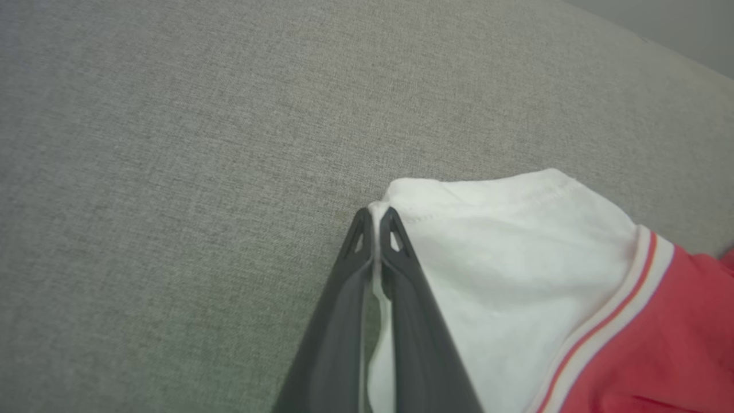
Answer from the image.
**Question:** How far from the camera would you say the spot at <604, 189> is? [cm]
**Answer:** 16.1 cm

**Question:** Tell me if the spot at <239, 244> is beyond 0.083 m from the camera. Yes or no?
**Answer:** Yes

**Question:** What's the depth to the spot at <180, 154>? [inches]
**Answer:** 5.0 in

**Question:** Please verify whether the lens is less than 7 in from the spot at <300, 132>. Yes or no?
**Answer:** Yes

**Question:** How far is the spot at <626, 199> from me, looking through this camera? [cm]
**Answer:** 16.1 cm

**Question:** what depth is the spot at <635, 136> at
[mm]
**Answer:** 187 mm

